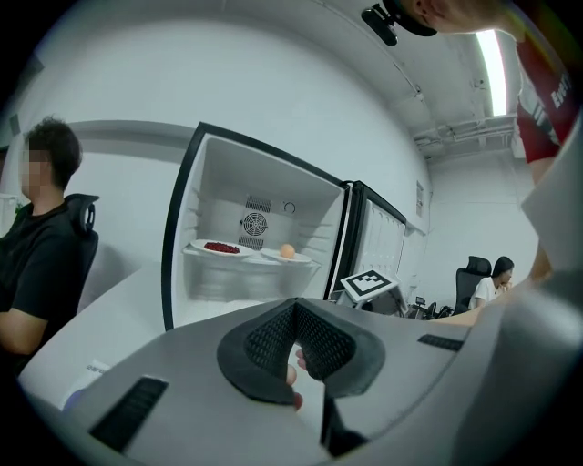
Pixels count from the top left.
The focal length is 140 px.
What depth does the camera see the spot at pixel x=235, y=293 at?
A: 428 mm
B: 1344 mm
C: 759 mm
A
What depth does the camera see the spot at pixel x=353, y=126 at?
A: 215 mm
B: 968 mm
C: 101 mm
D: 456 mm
B
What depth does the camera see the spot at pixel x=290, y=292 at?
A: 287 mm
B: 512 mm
B
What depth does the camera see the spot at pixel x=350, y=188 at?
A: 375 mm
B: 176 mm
A
